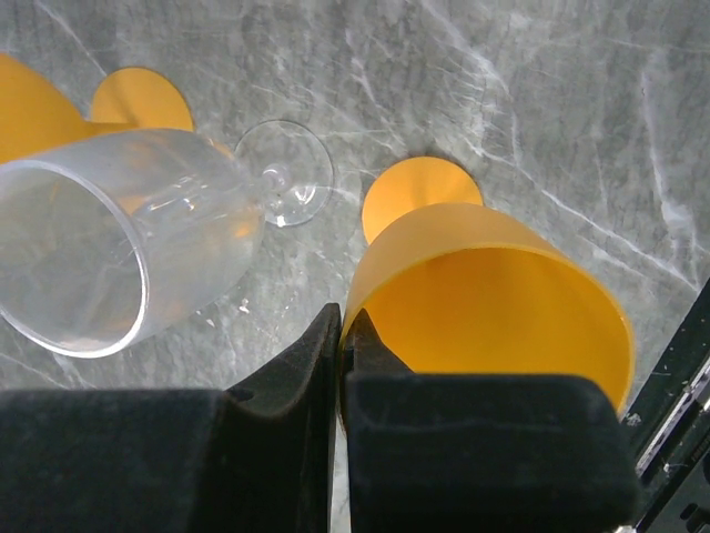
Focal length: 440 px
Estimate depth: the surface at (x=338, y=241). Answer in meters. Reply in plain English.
The range from the camera to the surface at (x=338, y=241) is 0.291 meters.
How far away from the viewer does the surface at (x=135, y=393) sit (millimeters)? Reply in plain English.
Seen from the camera, the surface at (x=135, y=393) lies at a depth of 33 millimeters.
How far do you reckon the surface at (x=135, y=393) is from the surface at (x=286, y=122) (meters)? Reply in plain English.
From the surface at (x=135, y=393) to the surface at (x=286, y=122) it is 0.259 meters.
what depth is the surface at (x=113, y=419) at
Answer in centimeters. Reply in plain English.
The range from the camera to the surface at (x=113, y=419) is 3.2 centimeters.
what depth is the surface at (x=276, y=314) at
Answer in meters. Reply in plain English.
Along the camera's viewing axis, the surface at (x=276, y=314) is 0.318 meters out.
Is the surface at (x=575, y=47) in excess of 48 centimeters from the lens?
no
